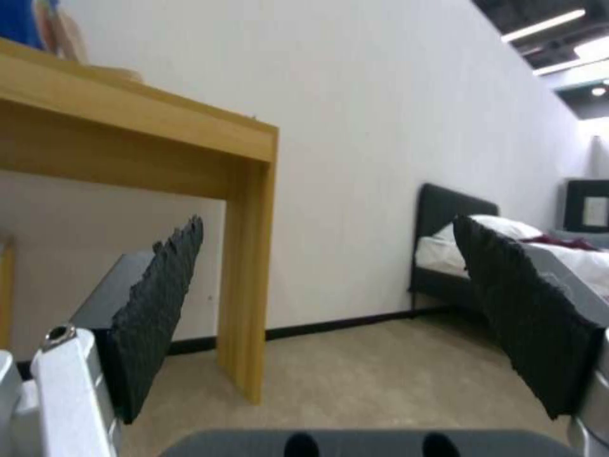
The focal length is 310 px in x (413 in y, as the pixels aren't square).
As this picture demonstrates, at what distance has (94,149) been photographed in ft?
3.581

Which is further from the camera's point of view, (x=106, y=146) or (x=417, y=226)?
(x=417, y=226)

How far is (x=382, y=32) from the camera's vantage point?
1.991m

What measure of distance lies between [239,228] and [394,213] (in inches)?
50.97

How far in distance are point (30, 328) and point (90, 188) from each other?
1.380ft

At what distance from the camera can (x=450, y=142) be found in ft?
8.325

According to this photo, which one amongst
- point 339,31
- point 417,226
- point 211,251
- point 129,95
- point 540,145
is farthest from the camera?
point 540,145

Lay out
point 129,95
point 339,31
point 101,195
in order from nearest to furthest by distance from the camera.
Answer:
point 129,95 → point 101,195 → point 339,31

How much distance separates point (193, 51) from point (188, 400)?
1071 millimetres

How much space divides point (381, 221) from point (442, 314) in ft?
3.174

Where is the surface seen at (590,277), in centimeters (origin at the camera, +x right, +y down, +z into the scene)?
(146.4, 18.7, 158.3)

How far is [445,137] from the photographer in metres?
2.486

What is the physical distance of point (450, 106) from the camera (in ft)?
8.197

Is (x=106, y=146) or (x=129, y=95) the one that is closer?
(x=129, y=95)

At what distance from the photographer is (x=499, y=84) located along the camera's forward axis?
2.948m

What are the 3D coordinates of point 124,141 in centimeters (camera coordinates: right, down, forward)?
(-66.9, -24.2, 114.0)

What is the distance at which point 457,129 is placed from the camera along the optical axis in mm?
2578

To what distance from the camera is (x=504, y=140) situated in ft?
10.117

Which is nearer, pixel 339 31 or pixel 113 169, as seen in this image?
pixel 113 169

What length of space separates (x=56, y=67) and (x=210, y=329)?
984 mm

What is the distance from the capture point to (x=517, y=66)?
3.121 m

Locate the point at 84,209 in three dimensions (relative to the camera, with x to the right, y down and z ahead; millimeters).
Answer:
(-844, -56, 1181)

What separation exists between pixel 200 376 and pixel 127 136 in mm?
747
